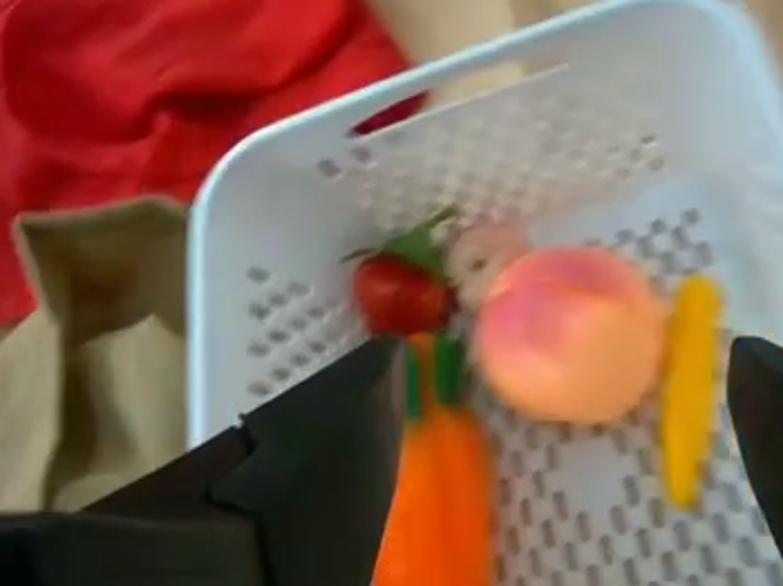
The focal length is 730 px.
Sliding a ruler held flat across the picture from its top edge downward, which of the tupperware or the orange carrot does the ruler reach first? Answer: the tupperware
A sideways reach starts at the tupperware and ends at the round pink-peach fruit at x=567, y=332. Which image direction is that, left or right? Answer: right
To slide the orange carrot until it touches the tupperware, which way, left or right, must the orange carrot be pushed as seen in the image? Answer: left
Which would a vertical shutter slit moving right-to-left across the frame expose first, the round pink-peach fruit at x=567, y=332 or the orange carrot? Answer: the round pink-peach fruit
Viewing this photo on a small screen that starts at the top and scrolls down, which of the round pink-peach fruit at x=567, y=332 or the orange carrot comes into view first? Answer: the round pink-peach fruit
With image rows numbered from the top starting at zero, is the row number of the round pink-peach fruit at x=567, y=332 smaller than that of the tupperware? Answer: no
